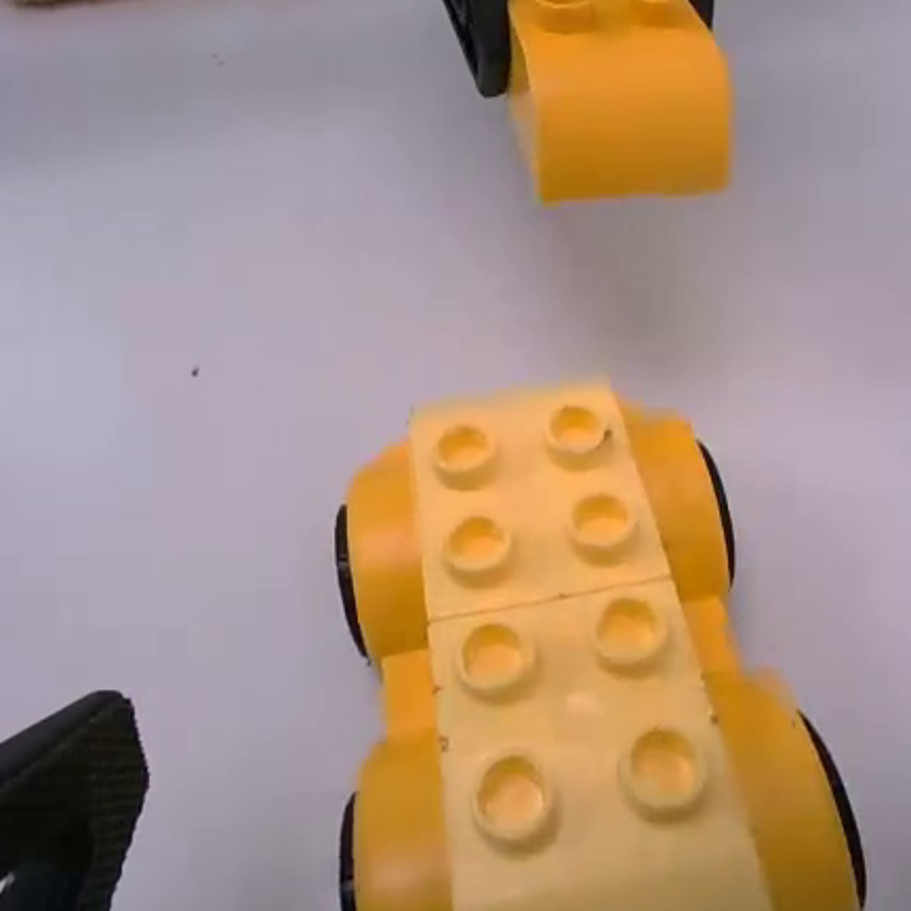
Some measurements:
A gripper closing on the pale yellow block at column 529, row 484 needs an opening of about 0.031 m.
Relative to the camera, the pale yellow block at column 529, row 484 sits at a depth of 0.115 m.
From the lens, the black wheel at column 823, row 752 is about 0.101 m away.
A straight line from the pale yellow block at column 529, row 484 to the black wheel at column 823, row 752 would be 0.050 m long.
